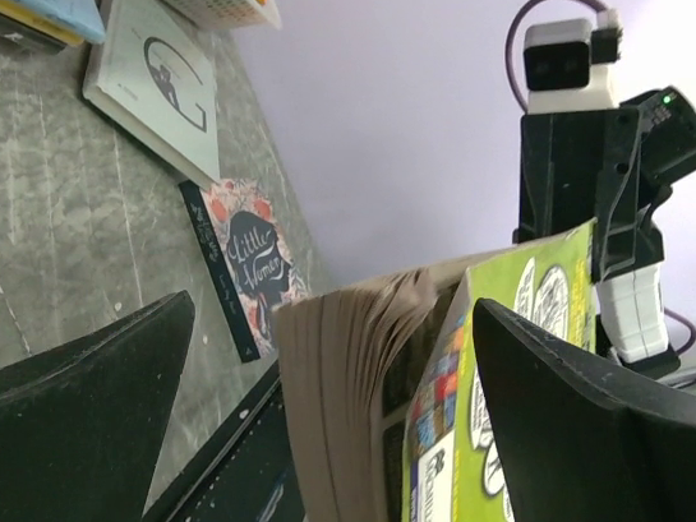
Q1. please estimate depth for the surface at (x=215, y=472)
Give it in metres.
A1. 0.420 m

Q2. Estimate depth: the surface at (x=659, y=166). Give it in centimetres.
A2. 38.8 cm

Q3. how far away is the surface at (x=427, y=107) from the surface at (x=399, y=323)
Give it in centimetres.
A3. 73.9 cm

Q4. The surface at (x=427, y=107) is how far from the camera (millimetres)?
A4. 834 mm

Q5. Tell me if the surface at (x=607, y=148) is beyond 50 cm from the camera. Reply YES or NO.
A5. NO

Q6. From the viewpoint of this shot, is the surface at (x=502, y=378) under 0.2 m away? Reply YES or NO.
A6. YES

